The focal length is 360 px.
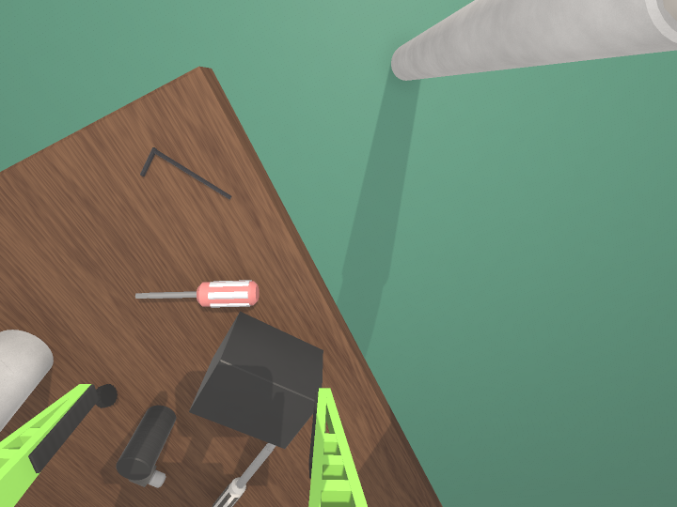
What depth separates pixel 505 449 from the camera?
166.2 cm

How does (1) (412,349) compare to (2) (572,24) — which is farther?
(1) (412,349)

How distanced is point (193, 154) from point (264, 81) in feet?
2.89

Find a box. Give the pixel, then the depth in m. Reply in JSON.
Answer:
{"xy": [260, 382], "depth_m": 0.250}

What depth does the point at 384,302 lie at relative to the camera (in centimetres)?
132.1

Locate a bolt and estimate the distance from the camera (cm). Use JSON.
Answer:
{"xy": [106, 395], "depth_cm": 31.6}

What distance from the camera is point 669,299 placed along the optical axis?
133.7 centimetres

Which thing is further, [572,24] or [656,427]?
[656,427]

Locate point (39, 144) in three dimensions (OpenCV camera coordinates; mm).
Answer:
(-885, -325, 1070)

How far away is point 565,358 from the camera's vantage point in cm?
144.4

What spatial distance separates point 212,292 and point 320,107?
89.7 centimetres

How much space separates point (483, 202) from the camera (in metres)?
1.17

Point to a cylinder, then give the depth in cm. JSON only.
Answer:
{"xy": [146, 443], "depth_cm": 30.1}

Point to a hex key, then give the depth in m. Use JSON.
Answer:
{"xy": [181, 167], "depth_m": 0.244}

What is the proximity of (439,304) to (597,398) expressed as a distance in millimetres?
876

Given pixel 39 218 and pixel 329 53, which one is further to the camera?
pixel 329 53

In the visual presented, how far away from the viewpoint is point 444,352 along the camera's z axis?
4.664 feet

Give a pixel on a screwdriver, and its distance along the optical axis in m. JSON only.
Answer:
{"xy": [215, 294], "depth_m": 0.267}

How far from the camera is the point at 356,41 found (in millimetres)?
975

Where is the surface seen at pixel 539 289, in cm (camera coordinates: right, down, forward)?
(72.8, 13.1, 130.9)

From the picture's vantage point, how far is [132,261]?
0.903ft

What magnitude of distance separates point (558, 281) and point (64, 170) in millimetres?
1441
